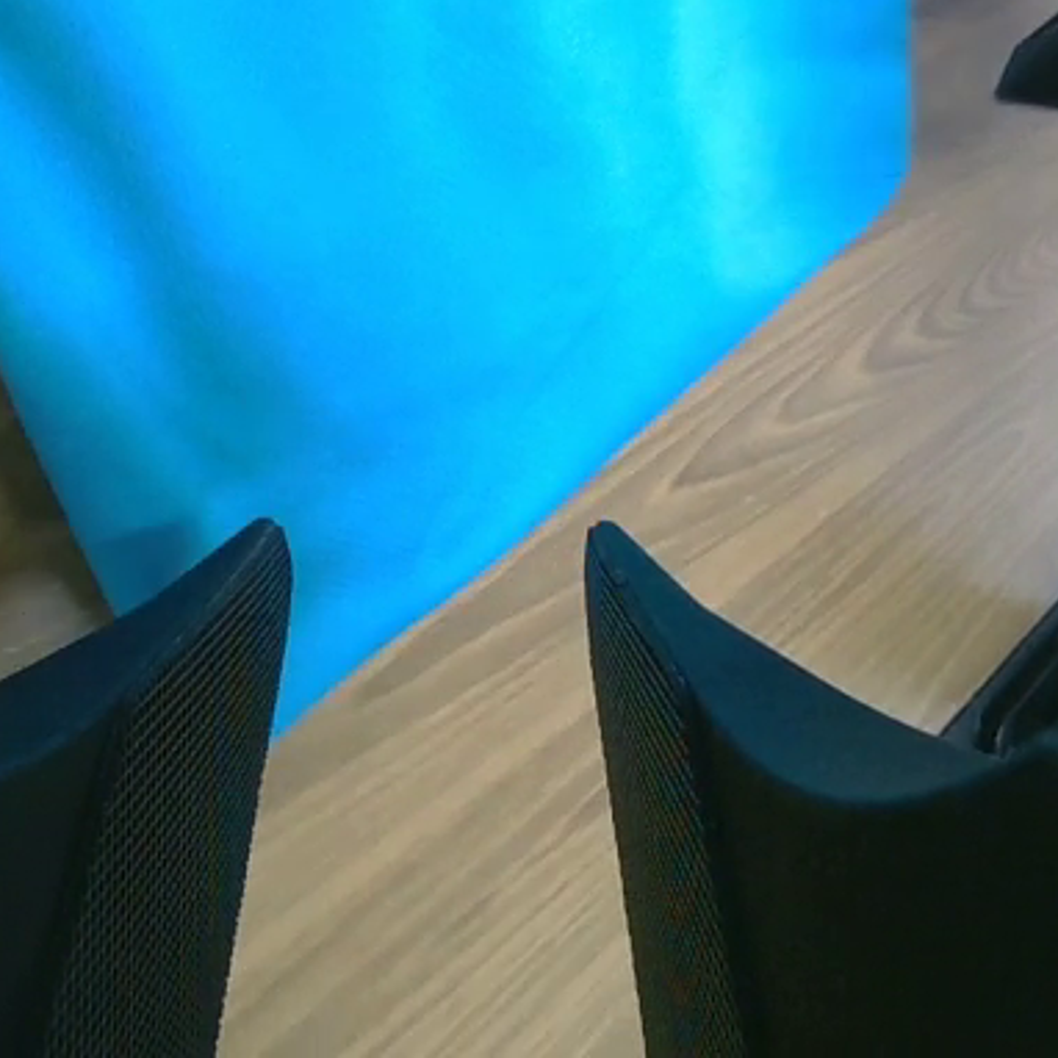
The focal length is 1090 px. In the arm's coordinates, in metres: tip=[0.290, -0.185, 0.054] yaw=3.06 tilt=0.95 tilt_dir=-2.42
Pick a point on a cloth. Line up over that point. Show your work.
Cloth: at (361, 103)
Going straight down, the gripper lands at: (315, 497)
Gap right in the image ~ 0.008 m
Gap up in the image ~ 0.058 m
Image right, in the arm's axes = (cos(yaw), sin(yaw)) = (cos(3.06), sin(3.06)) = (-0.997, 0.082)
Image up, in the arm's axes = (-sin(yaw), cos(yaw)) = (-0.082, -0.997)
Move = gap right * image right + gap up * image up = 0.008 * (-0.997, 0.082) + 0.058 * (-0.082, -0.997) = (-0.013, -0.057) m
New position = tip + move = (0.290, -0.185) + (-0.013, -0.057) = (0.277, -0.242) m
Length of the move = sqrt((-0.013)**2 + (-0.057)**2) = 0.058 m
Lined up to begin with (within 0.02 m)? 0.058 >= 0.02, so no
